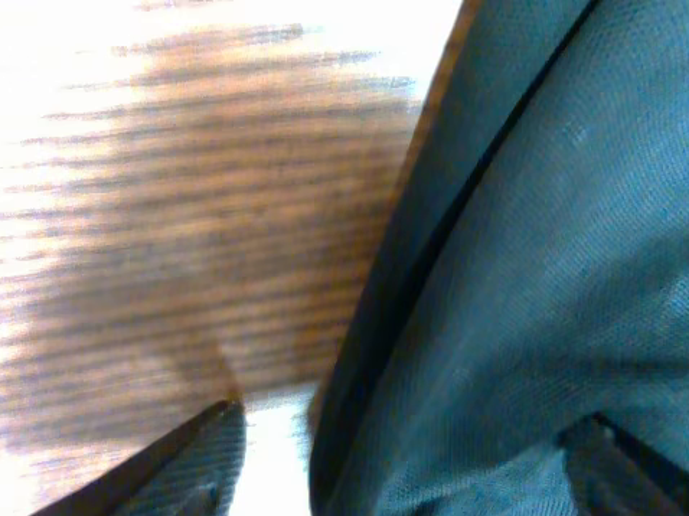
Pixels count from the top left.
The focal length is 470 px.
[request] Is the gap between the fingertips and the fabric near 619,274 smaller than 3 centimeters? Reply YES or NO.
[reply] NO
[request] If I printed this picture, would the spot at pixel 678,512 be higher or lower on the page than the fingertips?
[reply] lower
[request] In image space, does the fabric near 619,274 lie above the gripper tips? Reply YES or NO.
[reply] YES
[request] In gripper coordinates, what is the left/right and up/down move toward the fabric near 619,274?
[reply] right 4.3 centimeters, then up 2.9 centimeters
